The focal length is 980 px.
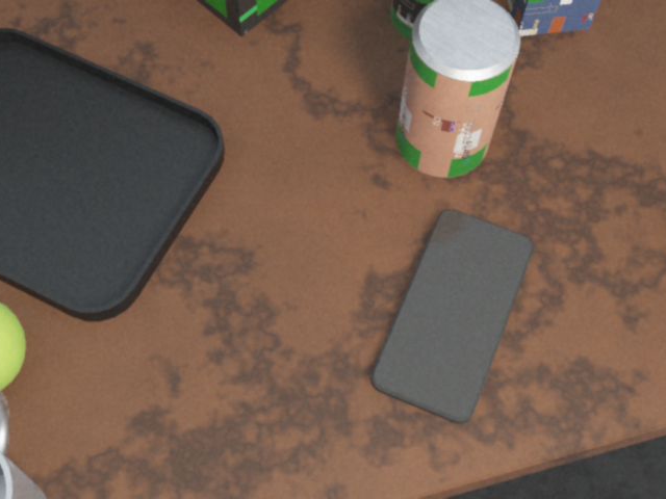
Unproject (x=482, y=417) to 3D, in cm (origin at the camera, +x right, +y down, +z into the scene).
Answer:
(9.3, 10.5, 61.5)

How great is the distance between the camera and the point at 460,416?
0.606 m

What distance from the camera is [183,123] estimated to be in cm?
70.2

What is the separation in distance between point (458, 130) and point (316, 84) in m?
0.138

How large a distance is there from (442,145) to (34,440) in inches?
12.71

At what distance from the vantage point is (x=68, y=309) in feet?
2.049

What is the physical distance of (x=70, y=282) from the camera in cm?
64.4

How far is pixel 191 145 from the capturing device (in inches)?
27.33

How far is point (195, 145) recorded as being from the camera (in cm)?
69.4

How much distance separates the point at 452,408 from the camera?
60.8 cm

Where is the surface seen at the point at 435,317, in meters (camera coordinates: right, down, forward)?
(0.066, 0.044, 0.635)

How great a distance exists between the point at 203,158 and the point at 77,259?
11.4 cm

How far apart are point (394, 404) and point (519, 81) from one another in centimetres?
26.9

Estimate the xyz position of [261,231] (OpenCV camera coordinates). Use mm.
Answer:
(-49, -13, 668)

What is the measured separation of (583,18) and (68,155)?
0.394m

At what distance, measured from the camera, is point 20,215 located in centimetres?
66.5

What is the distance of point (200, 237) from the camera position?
2.182 feet

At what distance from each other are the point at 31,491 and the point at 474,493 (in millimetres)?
923
